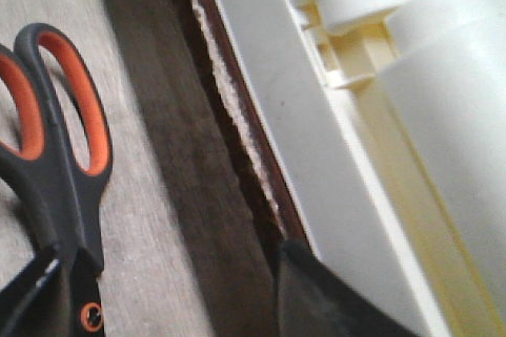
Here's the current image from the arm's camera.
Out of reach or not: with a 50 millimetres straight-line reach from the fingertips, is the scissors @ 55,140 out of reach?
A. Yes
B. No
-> A
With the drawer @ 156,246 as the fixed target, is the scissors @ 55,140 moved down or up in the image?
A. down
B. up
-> A
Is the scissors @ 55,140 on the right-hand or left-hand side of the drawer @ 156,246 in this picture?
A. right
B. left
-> B
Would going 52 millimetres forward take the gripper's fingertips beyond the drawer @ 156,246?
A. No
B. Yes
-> A
